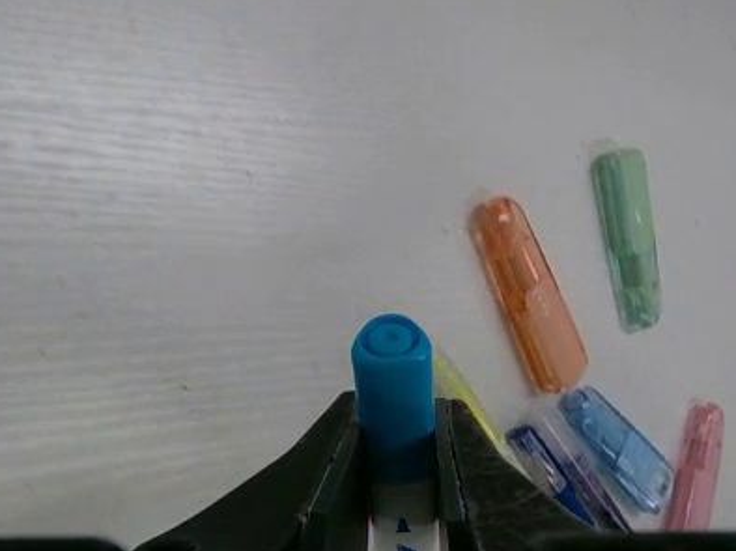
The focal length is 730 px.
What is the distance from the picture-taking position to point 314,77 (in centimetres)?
24.8

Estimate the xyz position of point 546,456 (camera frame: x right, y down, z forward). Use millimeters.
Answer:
(74, 75, 295)

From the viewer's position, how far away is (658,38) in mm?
369

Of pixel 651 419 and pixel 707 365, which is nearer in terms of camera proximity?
pixel 651 419

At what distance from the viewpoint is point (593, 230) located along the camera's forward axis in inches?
12.97

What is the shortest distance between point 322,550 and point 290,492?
0.018 meters

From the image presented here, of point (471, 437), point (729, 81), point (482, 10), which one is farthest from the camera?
point (729, 81)

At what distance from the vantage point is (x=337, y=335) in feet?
0.809

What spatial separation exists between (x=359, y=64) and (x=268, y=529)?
8.07 inches

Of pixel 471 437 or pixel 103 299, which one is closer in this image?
pixel 471 437

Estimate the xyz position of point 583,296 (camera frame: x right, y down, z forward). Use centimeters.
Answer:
(9.8, 0.9, 32.4)

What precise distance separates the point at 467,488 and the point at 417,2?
0.735ft

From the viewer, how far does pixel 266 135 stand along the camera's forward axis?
9.30 inches

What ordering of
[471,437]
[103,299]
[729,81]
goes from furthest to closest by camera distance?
[729,81]
[103,299]
[471,437]

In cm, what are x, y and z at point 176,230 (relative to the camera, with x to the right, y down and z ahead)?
(-5.5, -1.3, 21.8)

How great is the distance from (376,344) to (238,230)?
0.116 m

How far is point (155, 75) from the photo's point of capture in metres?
0.217

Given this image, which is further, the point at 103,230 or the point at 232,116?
the point at 232,116

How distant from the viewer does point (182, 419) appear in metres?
0.215

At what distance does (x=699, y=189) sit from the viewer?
385 mm

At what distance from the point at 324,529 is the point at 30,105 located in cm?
16.0

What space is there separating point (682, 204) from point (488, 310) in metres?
0.154

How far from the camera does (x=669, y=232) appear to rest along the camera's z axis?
36.6cm
